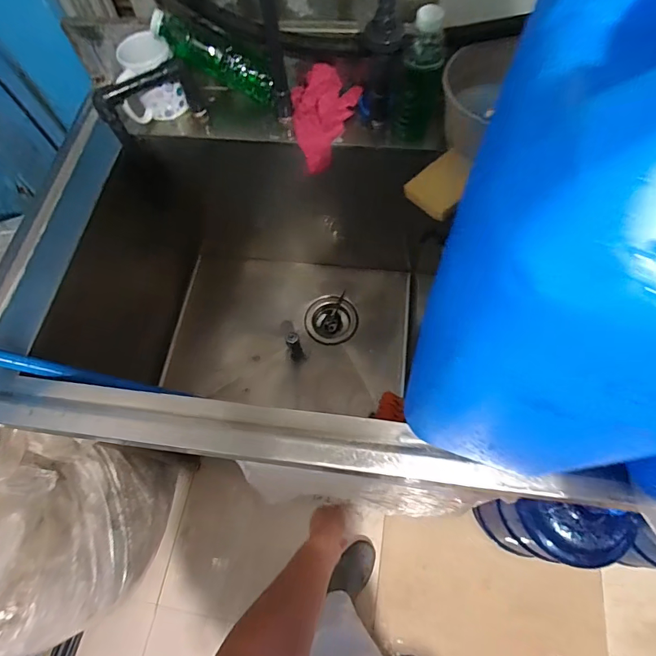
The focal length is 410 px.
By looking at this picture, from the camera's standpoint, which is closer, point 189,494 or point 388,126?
point 388,126

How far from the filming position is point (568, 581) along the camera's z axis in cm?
111.4

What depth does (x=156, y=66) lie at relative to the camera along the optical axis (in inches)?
24.72

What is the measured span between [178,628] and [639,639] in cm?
125.1

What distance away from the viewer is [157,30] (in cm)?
61.1

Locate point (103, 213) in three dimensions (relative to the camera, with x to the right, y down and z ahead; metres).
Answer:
(-0.350, -0.179, 0.646)

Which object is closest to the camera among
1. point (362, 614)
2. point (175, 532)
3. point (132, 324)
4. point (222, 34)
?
point (222, 34)

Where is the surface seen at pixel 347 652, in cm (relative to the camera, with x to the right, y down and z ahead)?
(3.4, 56.7, 72.2)

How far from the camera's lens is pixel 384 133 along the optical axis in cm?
67.4

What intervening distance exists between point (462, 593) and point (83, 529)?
3.165ft

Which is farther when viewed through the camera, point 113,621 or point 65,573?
point 113,621

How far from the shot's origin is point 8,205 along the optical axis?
2.604 feet

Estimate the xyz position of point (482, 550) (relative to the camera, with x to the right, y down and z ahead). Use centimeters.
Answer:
(43.0, 61.9, 115.4)

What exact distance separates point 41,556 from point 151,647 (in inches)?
26.66

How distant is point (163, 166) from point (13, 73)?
312 mm

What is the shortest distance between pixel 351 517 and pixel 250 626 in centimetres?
87.3

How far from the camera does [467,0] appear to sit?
0.62 m

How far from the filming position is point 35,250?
61.6 cm

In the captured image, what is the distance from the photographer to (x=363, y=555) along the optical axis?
1.12 metres

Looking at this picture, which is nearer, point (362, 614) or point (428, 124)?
point (428, 124)

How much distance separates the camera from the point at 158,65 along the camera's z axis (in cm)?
62.3

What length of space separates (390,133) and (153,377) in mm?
653

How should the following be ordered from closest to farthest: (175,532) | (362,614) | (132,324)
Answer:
(132,324), (362,614), (175,532)
